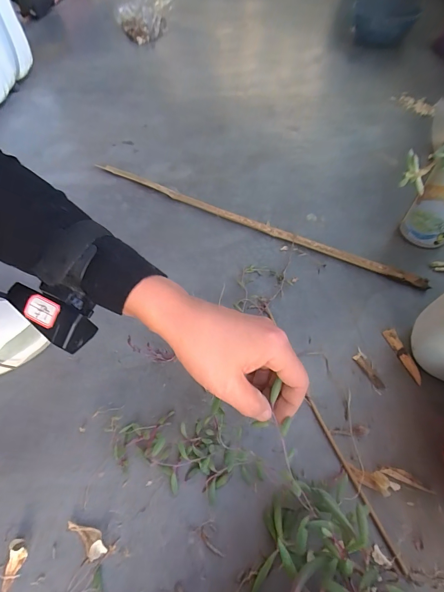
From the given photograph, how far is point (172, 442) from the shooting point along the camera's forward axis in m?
0.32

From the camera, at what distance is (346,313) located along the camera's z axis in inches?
15.80

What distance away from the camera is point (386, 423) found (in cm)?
32.2

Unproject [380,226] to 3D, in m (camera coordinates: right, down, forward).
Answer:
(0.239, -0.105, 0.480)

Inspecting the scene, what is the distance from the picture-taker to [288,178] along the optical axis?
536 mm

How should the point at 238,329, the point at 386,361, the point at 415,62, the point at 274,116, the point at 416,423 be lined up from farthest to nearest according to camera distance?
the point at 415,62
the point at 274,116
the point at 386,361
the point at 416,423
the point at 238,329

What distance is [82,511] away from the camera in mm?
294

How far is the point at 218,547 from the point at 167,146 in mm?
587

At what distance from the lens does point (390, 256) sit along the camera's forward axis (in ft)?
1.51

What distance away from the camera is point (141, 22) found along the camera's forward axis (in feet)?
2.67

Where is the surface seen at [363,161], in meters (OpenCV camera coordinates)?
(0.251, -0.238, 0.564)

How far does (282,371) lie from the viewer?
9.41 inches

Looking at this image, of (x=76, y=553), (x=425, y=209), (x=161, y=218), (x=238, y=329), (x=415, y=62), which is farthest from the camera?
(x=415, y=62)

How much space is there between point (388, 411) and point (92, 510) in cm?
30.4

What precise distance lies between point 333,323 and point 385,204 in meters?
0.23

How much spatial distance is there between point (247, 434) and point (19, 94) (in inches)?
34.11

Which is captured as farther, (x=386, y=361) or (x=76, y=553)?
(x=386, y=361)

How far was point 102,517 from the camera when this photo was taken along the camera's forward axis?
0.29 meters

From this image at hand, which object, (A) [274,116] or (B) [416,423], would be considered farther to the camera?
(A) [274,116]

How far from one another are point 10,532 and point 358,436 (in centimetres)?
33.5

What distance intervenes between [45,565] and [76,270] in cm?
25.8

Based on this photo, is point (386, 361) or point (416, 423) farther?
point (386, 361)

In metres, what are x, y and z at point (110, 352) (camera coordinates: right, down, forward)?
(-0.133, 0.067, 0.381)
